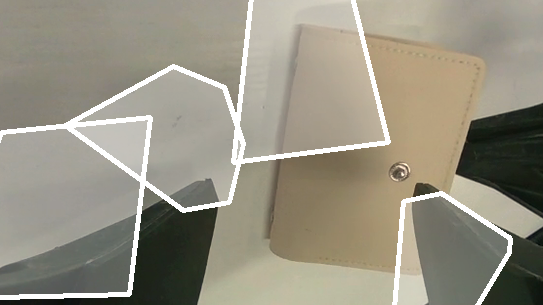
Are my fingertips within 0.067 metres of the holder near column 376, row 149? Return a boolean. True
